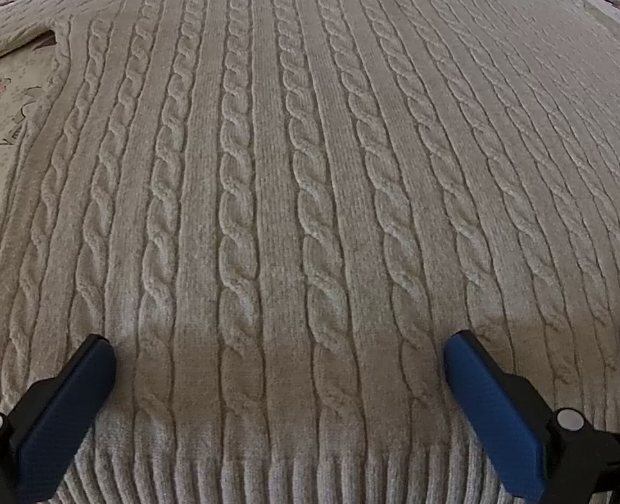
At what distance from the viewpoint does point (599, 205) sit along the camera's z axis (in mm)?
140

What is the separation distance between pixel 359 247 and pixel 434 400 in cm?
5.3

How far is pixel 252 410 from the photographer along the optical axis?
0.099 metres

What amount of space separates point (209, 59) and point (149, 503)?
18.6cm

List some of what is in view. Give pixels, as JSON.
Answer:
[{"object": "beige cable-knit sweater", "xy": [284, 171]}]

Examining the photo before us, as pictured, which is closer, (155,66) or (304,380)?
(304,380)

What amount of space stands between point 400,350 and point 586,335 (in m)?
0.072

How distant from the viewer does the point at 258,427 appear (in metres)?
0.097

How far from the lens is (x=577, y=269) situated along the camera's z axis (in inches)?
4.87

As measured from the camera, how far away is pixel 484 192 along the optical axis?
13.9cm

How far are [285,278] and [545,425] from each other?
8.3 cm

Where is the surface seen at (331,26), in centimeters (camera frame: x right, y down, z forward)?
(1.4, -12.5, 19.5)

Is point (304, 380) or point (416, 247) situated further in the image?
point (416, 247)

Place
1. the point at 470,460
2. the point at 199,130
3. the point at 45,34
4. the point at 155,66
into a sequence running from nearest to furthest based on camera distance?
the point at 470,460, the point at 199,130, the point at 155,66, the point at 45,34

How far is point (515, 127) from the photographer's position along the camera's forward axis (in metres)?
0.161

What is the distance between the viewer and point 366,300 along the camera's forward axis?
11.6 centimetres

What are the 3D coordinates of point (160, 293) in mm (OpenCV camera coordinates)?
(-45, 13, 113)

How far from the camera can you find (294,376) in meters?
0.104
